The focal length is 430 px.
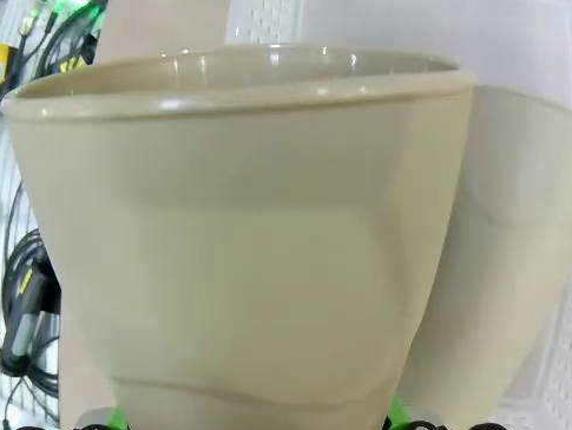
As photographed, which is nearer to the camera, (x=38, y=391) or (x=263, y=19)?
(x=263, y=19)

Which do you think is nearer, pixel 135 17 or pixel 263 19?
pixel 263 19

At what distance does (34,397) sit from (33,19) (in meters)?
0.584

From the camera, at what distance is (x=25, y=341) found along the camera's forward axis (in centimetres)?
49.0

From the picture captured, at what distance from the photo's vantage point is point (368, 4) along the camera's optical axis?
28.6cm

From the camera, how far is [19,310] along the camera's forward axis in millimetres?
485

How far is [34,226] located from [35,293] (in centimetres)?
12.3

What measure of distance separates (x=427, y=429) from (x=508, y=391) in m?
0.174

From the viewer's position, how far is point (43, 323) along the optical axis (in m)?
0.529

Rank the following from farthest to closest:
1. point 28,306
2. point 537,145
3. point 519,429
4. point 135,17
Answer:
1. point 28,306
2. point 135,17
3. point 519,429
4. point 537,145

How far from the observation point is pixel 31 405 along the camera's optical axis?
520 millimetres

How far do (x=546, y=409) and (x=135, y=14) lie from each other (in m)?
0.457

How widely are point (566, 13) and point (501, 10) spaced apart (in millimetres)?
52

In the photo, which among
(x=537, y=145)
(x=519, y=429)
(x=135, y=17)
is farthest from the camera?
(x=135, y=17)

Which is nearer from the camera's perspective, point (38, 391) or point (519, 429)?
point (519, 429)

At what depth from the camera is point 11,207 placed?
1.909 ft

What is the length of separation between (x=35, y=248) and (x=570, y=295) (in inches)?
23.27

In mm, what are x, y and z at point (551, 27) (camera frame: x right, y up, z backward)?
(189, 134, -242)

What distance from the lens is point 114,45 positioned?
360mm

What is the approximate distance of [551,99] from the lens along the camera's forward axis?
0.783 feet

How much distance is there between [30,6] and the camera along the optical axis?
533 mm

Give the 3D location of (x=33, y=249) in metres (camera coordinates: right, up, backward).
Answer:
(-0.346, -0.044, -0.517)

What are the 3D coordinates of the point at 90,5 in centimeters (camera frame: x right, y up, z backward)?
(-28.7, 32.1, -54.6)
